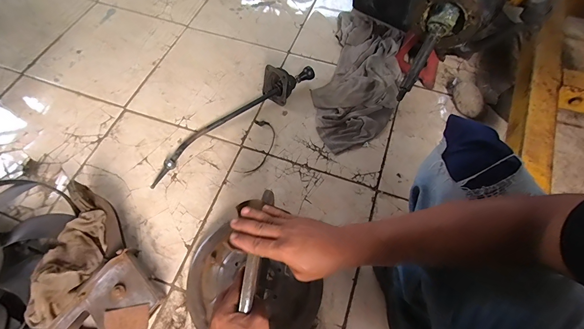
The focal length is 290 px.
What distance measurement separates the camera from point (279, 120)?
90.0 centimetres

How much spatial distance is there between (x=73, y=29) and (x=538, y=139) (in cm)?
141.4

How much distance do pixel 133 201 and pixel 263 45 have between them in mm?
661

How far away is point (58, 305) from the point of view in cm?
57.2

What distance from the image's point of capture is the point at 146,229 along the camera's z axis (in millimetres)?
753

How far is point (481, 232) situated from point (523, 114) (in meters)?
0.529

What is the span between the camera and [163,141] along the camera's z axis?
862 millimetres

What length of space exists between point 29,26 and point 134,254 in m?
0.936

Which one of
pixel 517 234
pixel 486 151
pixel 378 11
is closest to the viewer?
pixel 517 234

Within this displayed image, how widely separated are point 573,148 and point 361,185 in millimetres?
560

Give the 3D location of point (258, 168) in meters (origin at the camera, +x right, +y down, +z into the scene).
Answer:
(-0.095, 0.011, 0.826)

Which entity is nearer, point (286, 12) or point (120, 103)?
point (120, 103)

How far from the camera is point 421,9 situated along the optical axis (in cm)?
65.3

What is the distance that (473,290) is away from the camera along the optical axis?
1.199 feet

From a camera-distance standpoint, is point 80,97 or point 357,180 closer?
point 357,180

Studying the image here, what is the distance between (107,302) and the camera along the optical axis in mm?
612

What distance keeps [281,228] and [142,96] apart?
75.6 cm

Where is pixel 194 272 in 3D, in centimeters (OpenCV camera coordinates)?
(-21.9, 24.4, 66.3)

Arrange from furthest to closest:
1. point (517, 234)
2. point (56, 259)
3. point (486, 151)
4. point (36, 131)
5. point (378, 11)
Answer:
point (378, 11) → point (36, 131) → point (56, 259) → point (486, 151) → point (517, 234)

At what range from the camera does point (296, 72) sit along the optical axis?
97.4 cm

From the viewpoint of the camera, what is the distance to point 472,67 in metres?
0.942

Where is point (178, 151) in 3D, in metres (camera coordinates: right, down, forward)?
(-0.319, -0.038, 0.830)

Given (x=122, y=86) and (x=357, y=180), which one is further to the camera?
(x=122, y=86)
